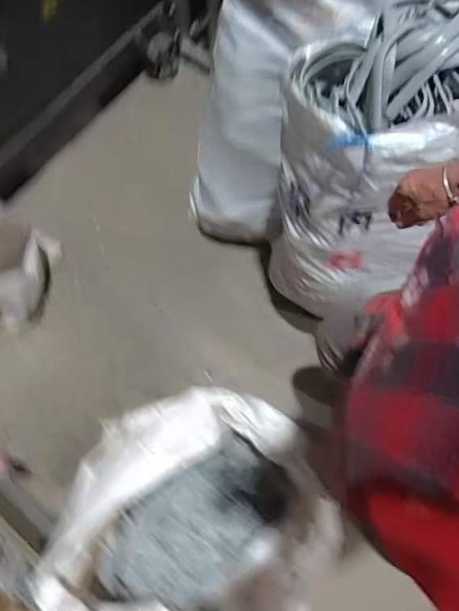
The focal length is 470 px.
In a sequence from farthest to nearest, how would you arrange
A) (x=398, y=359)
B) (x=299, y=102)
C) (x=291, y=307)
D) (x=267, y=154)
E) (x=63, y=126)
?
(x=63, y=126) > (x=291, y=307) > (x=267, y=154) > (x=299, y=102) > (x=398, y=359)

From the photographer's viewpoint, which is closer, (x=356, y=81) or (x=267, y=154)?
(x=356, y=81)

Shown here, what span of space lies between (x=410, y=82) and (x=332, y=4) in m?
0.254

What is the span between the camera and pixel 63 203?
148.4 cm

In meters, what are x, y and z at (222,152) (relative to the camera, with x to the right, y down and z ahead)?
(-0.021, -0.382, 1.191)

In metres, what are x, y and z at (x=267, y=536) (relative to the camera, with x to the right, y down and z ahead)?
(0.075, 0.475, 0.967)

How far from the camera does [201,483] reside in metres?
0.994

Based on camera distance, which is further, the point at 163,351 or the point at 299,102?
the point at 163,351

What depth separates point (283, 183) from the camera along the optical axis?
87.6cm

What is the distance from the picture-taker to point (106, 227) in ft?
5.029

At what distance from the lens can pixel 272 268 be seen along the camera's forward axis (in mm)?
1370

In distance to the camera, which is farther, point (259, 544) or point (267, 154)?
point (267, 154)

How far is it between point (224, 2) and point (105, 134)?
748 millimetres

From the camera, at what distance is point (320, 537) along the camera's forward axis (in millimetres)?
899

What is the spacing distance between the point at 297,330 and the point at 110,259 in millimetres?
634

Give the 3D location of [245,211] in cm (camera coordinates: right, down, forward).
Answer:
(4.1, -25.4, 129.7)

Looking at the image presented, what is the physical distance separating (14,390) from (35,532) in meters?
0.384

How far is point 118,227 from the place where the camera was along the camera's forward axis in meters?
1.550

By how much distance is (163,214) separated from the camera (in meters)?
1.615

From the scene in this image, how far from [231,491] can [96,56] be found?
4.529 ft

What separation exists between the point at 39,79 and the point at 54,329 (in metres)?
0.757

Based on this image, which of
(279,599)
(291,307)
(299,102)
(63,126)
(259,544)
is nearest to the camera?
(299,102)

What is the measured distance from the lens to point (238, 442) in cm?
110.4
